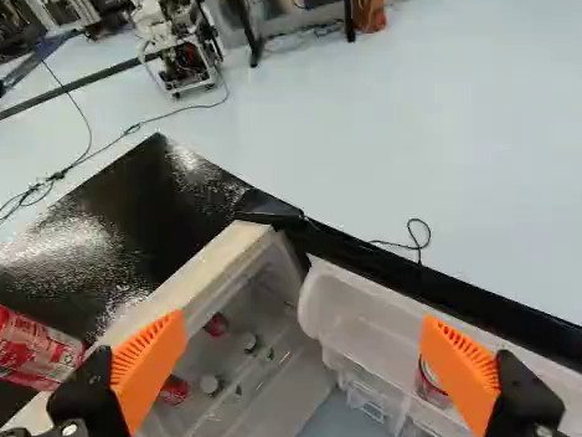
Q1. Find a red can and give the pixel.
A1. (19,346)

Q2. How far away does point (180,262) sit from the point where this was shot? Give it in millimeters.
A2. Looks like 373 mm.

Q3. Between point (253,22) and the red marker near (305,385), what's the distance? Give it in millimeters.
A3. The camera can't see the red marker from here.

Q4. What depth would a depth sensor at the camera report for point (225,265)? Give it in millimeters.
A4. About 349 mm from the camera.

